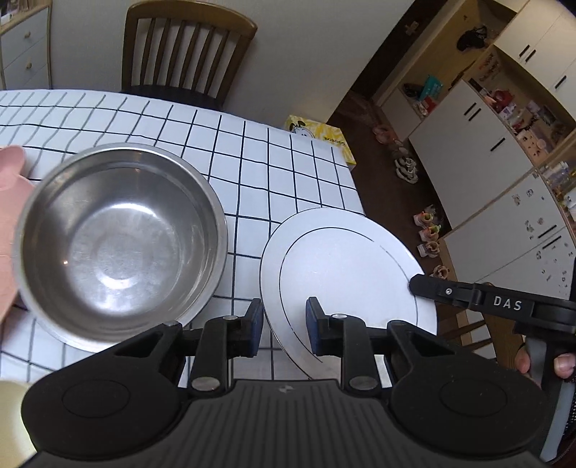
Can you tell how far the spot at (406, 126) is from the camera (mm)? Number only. 2233
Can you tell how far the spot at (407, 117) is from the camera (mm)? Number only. 2226
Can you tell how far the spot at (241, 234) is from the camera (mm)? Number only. 294
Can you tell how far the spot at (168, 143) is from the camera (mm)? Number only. 310
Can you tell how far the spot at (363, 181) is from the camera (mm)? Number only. 1808
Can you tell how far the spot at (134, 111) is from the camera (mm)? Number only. 311
